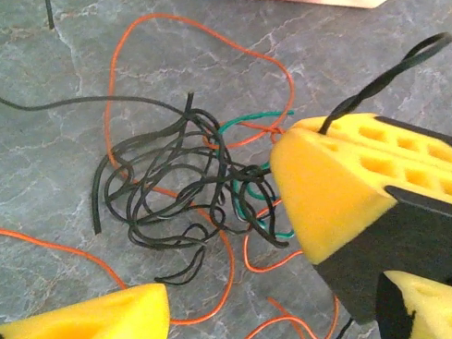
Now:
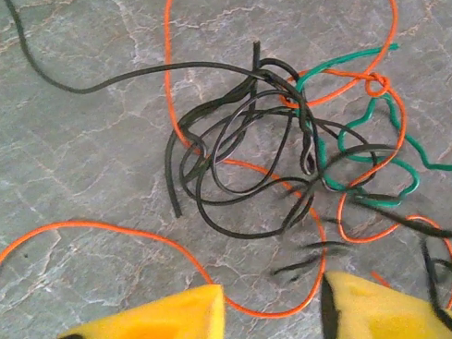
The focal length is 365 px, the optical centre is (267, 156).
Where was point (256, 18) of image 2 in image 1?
[185, 79]
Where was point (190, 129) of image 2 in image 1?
[122, 156]
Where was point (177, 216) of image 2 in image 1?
[98, 234]
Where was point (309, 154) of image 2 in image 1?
[221, 189]
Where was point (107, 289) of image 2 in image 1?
[13, 304]
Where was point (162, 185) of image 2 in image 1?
[87, 204]
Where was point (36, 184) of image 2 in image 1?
out of view
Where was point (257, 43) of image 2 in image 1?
[191, 93]
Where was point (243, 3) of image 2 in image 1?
[176, 66]
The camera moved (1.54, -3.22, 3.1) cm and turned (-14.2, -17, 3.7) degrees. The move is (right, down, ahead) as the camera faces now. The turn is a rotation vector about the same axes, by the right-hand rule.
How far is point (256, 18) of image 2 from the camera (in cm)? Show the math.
In image 1: (185, 79)
Lens distortion: small
Corrected for the turn = (185, 79) rotated by (14.2, 17, -3.7) degrees = (285, -18)
Parallax in y = -18 - 18 = -36 px
Pixels from centre = -18 - 156 = -174 px
Depth = (focal length · move down - pixels from centre · move ahead) / parallax = (365 · (-3.22) - (-174) · 3.1) / (-36) = (-1175.3 - (-539.4)) / (-36) = -635.9 / (-36) = 17.7 cm
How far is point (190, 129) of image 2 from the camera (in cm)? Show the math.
In image 1: (122, 156)
Lens distortion: small
Corrected for the turn = (122, 156) rotated by (14.2, 17, -3.7) degrees = (233, 72)
Parallax in y = 72 - 129 = -57 px
Pixels from centre = 72 - 156 = -84 px
Depth = (focal length · move down - pixels from centre · move ahead) / parallax = (365 · (-3.22) - (-84) · 3.1) / (-57) = (-1175.3 - (-260.4)) / (-57) = -914.9 / (-57) = 16.1 cm
